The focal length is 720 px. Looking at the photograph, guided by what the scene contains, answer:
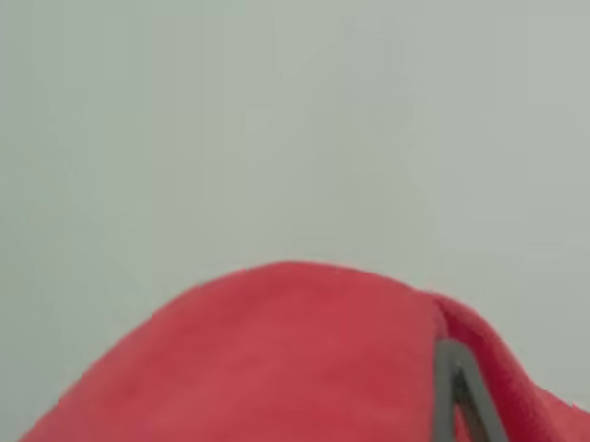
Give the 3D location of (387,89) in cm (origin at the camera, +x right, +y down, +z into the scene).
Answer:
(7.4, -10.5, 58.6)

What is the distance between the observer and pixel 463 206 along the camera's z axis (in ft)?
1.853

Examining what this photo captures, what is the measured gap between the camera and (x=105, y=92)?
29.73 inches

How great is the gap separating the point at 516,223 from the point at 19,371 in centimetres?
66.3

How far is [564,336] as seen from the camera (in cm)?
53.4

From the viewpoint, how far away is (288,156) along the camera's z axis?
0.651 metres

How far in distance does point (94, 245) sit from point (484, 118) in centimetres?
45.5

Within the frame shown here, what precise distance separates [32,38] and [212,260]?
291 mm

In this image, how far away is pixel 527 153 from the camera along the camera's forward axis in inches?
20.83

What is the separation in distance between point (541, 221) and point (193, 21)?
0.356 metres

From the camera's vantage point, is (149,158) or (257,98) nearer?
(257,98)

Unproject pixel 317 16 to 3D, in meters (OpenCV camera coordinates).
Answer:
(0.020, -0.165, 0.611)

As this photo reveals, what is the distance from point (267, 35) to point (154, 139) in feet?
0.544

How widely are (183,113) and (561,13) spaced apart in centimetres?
35.8

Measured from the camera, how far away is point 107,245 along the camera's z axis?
797mm

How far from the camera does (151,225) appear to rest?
0.758m

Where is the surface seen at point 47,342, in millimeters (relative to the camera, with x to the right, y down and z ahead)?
(-287, 144, 885)

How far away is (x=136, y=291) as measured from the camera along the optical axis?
78.7cm

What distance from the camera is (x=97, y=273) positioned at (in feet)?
2.675
